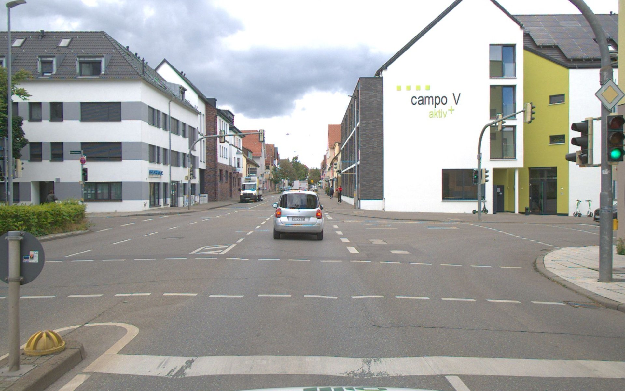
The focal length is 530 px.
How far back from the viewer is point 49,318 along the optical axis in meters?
6.71

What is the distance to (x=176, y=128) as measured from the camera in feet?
157

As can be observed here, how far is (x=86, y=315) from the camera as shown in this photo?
678cm

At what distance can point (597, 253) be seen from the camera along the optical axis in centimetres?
1424

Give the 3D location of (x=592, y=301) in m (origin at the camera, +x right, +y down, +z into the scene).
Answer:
(4.30, 1.62, 8.21)

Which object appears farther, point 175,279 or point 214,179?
point 214,179

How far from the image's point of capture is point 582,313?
7.21 m

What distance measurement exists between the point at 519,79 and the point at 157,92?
91.4 ft

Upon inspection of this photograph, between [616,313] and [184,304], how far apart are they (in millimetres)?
6004

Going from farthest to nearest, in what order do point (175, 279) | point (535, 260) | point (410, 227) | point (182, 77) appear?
1. point (182, 77)
2. point (410, 227)
3. point (535, 260)
4. point (175, 279)

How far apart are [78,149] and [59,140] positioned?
1353 millimetres

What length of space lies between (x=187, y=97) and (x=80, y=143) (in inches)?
777

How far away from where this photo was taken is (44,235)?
64.8ft

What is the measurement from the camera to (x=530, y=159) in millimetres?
41327

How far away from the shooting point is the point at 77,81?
1491 inches

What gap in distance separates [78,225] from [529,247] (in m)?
18.4

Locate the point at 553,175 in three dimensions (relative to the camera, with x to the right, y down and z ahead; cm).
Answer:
(1814, -121, 4036)

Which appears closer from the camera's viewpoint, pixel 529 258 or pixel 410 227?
pixel 529 258

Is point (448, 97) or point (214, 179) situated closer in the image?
point (448, 97)

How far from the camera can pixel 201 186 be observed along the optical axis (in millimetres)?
60717

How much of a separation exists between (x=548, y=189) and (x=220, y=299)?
1769 inches

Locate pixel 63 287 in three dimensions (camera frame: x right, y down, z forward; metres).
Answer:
(-4.25, 1.52, 8.81)

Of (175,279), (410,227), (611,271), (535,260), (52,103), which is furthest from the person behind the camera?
(52,103)
